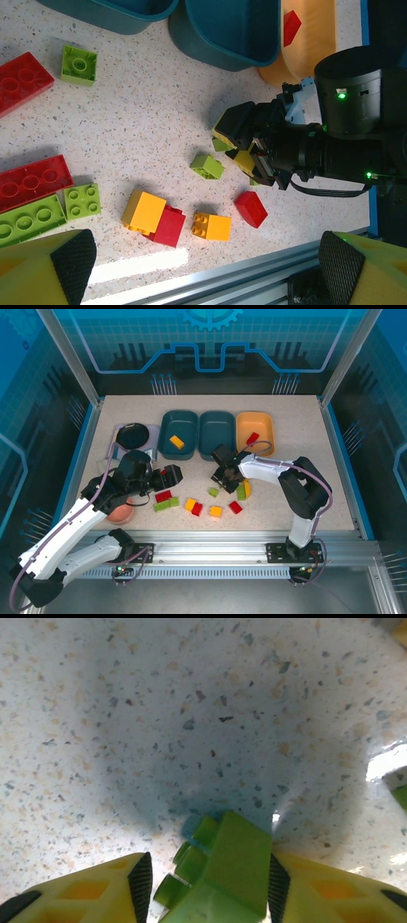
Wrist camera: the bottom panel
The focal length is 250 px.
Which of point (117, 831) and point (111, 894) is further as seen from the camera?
point (117, 831)

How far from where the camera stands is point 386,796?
0.071 metres

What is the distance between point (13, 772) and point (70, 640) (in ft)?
0.230

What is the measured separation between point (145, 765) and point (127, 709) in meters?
0.020

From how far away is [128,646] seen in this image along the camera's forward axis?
0.073 metres

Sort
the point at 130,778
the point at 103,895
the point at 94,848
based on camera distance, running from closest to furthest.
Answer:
the point at 103,895, the point at 130,778, the point at 94,848

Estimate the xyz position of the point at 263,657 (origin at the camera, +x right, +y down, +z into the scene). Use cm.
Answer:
(1.5, -3.0, 6.4)

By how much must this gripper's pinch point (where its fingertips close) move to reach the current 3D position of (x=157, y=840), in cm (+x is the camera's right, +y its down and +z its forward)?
(-2.1, -0.6, 1.2)

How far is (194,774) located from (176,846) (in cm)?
3.6

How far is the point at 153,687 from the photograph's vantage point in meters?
0.076

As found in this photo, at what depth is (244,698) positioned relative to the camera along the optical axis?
2.77 inches

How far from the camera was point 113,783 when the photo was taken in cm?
9.8

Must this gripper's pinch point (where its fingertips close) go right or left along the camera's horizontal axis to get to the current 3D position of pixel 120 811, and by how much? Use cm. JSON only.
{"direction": "left", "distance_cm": 3.6}

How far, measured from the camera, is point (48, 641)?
79 mm

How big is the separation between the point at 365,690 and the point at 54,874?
16.8 centimetres

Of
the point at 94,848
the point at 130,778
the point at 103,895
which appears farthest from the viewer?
the point at 94,848

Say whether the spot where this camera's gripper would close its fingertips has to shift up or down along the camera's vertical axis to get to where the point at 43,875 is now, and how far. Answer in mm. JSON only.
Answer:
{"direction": "down", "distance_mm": 25}

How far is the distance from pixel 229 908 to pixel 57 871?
0.386 ft

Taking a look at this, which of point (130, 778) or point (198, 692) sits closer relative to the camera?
point (198, 692)

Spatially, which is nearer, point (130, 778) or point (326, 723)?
point (326, 723)

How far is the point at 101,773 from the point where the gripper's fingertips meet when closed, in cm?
5.4

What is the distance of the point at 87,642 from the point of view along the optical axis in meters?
0.076

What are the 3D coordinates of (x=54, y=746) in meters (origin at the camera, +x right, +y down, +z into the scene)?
(-0.060, -0.010, 0.098)

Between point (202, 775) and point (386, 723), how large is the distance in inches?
2.11

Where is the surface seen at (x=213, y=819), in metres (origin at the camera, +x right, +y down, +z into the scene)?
(0.003, 0.016, 0.087)

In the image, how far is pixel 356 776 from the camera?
0.233 feet

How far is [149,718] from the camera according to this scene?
81mm
